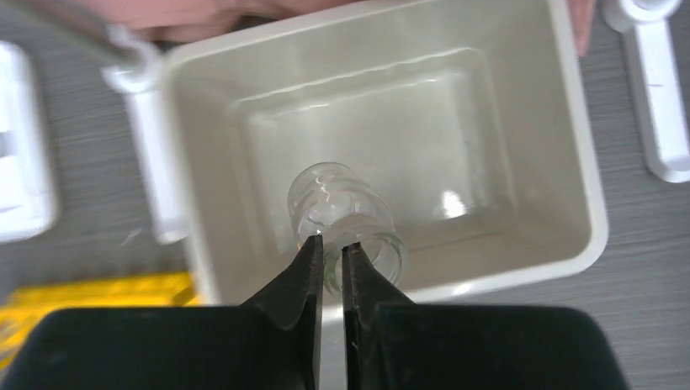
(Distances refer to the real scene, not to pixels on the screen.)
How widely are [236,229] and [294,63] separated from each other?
0.159 metres

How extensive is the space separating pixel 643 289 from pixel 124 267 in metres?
0.577

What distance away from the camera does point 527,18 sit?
0.899 ft

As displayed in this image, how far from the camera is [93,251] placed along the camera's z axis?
1.343ft

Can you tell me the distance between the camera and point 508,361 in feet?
0.101

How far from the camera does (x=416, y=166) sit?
391 millimetres

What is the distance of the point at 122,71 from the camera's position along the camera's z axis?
0.354 metres

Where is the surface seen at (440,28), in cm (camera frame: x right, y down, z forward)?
(7.8, -13.6, 30.1)

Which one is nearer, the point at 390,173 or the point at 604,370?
the point at 604,370

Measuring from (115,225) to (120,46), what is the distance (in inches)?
7.70

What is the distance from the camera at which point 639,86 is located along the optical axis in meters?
0.376

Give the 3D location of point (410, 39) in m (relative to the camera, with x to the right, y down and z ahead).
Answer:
(0.055, -0.131, 0.309)

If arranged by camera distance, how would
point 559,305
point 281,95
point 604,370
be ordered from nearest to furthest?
point 604,370, point 281,95, point 559,305

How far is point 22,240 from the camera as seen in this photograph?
41.2 centimetres

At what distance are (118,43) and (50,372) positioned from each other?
388mm

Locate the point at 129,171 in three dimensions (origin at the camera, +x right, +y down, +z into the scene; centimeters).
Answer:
(-24.4, -2.6, 40.5)

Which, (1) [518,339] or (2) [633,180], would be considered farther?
(2) [633,180]

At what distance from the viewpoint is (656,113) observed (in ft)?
1.203

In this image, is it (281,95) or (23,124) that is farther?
(23,124)

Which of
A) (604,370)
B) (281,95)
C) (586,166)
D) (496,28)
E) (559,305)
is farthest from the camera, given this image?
(559,305)

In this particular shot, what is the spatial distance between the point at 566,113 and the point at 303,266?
23.5 centimetres

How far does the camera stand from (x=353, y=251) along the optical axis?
0.401 ft

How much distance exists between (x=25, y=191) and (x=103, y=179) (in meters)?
0.088
